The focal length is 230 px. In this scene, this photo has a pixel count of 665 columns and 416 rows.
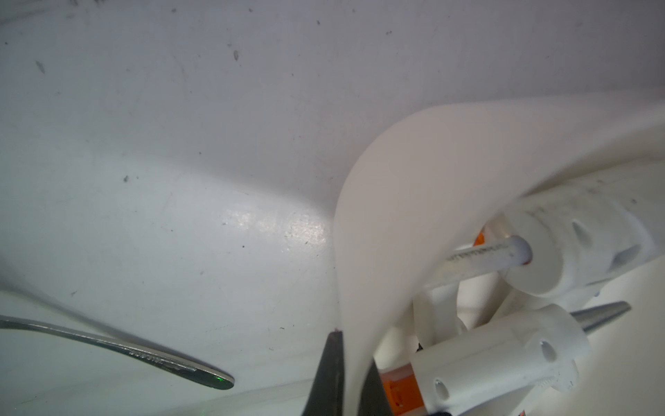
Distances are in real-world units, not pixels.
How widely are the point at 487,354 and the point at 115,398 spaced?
0.246 meters

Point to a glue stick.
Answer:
(479, 251)

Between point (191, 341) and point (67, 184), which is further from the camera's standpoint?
point (191, 341)

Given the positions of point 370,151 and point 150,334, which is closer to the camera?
point 370,151

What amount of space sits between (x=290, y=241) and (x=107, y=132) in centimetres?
9.2

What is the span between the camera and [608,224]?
95mm

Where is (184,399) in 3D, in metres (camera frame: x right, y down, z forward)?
(-0.122, 0.138, 0.179)

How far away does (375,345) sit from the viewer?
7.8 cm

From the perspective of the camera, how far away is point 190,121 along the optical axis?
0.332ft

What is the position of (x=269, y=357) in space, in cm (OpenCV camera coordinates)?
(-5.4, 10.4, 17.3)

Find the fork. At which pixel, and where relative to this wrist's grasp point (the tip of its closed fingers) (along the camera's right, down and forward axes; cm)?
(144,352), offset (-12.9, 3.7, 5.6)

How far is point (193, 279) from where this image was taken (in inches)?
5.31

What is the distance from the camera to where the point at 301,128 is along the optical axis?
4.29 inches

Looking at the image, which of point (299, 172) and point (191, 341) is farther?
point (191, 341)

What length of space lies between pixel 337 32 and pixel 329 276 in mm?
121

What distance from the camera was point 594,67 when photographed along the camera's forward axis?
11.7cm

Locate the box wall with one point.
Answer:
(396, 216)

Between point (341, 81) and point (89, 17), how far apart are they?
0.093 metres

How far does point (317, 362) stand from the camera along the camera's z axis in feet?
0.603

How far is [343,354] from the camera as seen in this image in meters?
0.079
